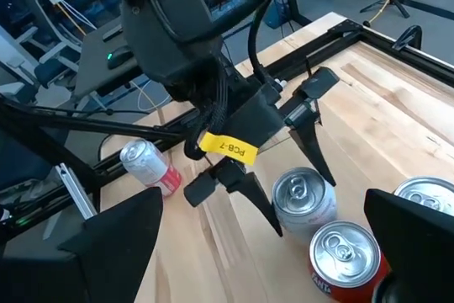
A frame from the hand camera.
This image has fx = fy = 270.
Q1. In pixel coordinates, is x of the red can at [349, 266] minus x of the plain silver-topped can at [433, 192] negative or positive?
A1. negative

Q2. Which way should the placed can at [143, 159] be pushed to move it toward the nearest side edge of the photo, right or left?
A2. left

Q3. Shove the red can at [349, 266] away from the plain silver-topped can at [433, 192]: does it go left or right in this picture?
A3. left

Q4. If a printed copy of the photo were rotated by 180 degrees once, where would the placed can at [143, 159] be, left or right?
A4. right

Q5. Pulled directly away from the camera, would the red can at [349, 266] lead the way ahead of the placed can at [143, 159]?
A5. no

